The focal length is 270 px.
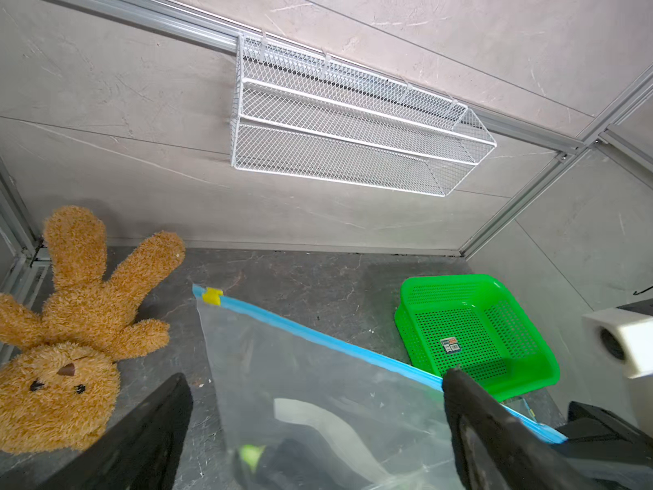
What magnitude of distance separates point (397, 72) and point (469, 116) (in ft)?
0.547

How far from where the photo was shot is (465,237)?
38.12 inches

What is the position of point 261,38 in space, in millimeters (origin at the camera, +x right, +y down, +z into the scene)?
(-90, -266, 363)

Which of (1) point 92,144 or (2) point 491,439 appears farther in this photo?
(1) point 92,144

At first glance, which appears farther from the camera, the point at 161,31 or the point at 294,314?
the point at 294,314

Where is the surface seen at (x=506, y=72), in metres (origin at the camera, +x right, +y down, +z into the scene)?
(0.340, -0.305, 0.518)

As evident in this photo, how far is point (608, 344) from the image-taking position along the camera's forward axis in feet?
0.592

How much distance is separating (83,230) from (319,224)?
0.470 m

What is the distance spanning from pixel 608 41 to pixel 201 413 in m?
0.966

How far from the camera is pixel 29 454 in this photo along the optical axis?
0.352m

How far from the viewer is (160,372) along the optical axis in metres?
0.456

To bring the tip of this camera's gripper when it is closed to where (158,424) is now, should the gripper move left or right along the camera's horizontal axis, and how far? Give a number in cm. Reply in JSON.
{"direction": "left", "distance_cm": 4.4}

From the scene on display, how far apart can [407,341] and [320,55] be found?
1.846 feet

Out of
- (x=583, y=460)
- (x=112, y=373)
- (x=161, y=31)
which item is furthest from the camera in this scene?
(x=112, y=373)

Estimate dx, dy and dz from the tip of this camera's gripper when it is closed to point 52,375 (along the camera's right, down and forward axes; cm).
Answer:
(-33.2, 10.3, 23.2)

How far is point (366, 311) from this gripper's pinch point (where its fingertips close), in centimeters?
59.9

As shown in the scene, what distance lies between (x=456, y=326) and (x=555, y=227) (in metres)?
0.392

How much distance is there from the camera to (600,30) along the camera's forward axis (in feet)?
1.644

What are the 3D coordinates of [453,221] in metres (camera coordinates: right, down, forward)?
(0.396, -0.069, 0.870)

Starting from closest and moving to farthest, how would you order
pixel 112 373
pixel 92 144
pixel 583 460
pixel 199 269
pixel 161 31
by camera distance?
1. pixel 583 460
2. pixel 161 31
3. pixel 112 373
4. pixel 92 144
5. pixel 199 269

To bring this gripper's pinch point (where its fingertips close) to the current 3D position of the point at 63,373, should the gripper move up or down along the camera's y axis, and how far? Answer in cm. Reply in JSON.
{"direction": "down", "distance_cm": 10.2}

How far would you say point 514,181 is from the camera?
2.615 ft

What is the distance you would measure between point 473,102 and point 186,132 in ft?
1.804

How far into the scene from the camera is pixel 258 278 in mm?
624

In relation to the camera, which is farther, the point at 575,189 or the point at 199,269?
the point at 575,189

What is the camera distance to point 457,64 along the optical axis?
48.2 centimetres

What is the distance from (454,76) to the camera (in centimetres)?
49.9
